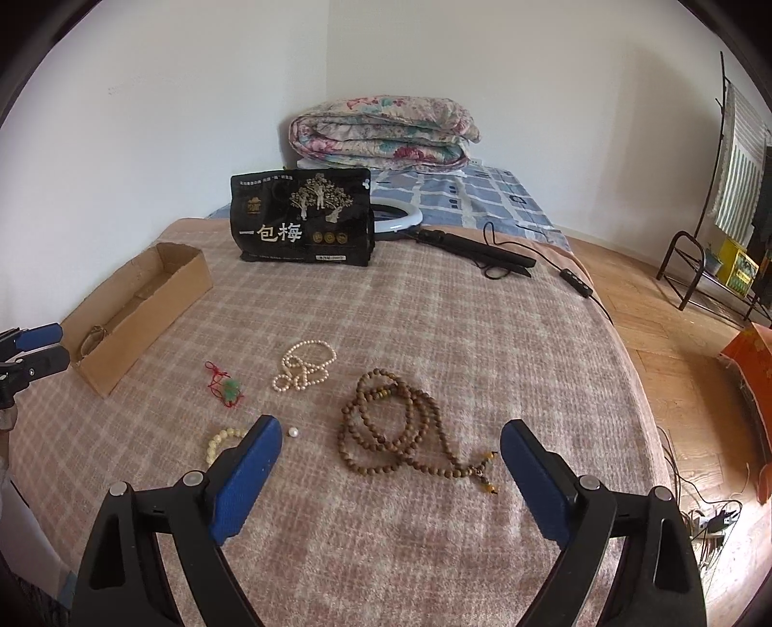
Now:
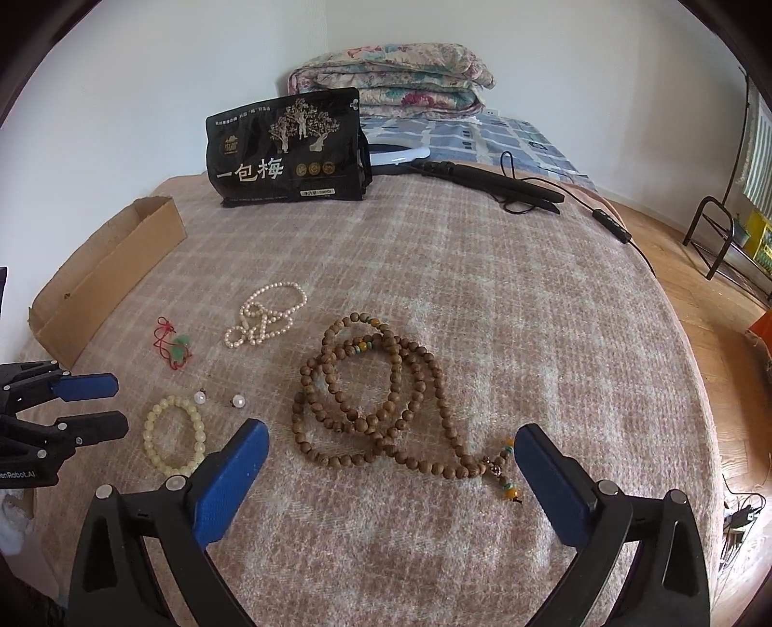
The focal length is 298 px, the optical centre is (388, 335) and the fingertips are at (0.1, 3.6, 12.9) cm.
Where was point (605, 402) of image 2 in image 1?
[557, 427]
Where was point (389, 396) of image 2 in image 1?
[406, 426]
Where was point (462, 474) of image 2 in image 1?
[457, 475]
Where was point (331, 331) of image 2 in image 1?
[362, 382]
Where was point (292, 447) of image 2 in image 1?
[339, 463]
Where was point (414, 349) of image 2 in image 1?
[420, 394]
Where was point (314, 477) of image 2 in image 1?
[356, 482]
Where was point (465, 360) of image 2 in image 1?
[455, 401]
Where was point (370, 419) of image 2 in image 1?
[395, 441]
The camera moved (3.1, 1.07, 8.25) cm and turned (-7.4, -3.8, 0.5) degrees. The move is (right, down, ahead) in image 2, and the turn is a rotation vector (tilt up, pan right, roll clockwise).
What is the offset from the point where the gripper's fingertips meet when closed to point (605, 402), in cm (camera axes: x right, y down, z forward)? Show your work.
Match in image 1: (557, 427)
Lens distortion: too large to triangulate
Estimated depth ≈ 16.3 cm
Right of the camera ≈ 15.1 cm
Down from the camera ≈ 4.6 cm
Offset = (right, down, depth) − fingertips = (15.1, 4.6, 16.3) − (0.1, 3.6, 12.9) = (15.0, 1.0, 3.4) cm
Is that point where the fingertips would close? no
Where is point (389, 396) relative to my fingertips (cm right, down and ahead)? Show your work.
Match in image 1: (406, 426)
Lens distortion: small
Without the rotation = (406, 426) rotated by (7.4, 3.8, -0.5) degrees = (426, 385)
Parallax in x = 426 − 389 = 37 px
Pixels from centre = 426 − 388 = 38 px
Depth = (focal length × move right − pixels from centre × move ahead) / parallax = (298 × 3.1 − 38 × 8.25) / 37 = (923.8 − 313.5) / 37 = 610.3 / 37 = 16.5 cm
Right of the camera = (x − centre x) × depth / focal length = (389 − 388) × 16.5 / 298 = 0.1 cm
Down from the camera = (y − centre y) × depth / focal length = (396 − 335) × 16.5 / 298 = 3.4 cm
Offset = (right, down, depth) − fingertips = (0.1, 3.4, 16.5) − (0.1, 3.6, 12.9) = (0.0, -0.2, 3.6) cm
Is that point where the fingertips would close? no
